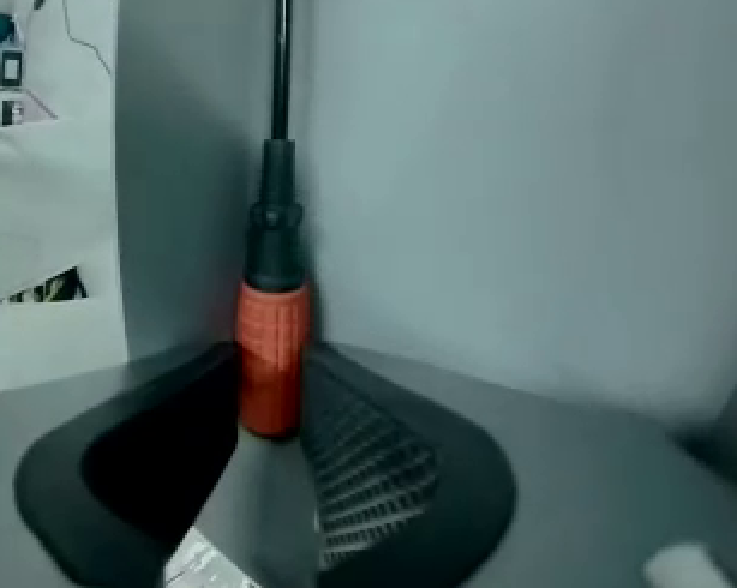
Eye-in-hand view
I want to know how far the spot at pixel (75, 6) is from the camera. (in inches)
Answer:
approx. 36.1 inches
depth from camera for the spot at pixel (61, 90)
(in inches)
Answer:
approx. 45.4 inches
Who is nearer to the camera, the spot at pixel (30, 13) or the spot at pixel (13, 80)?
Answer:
the spot at pixel (30, 13)
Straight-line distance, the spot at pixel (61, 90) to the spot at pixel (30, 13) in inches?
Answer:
approx. 29.0 inches
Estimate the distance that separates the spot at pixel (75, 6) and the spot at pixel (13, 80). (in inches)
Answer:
approx. 34.9 inches
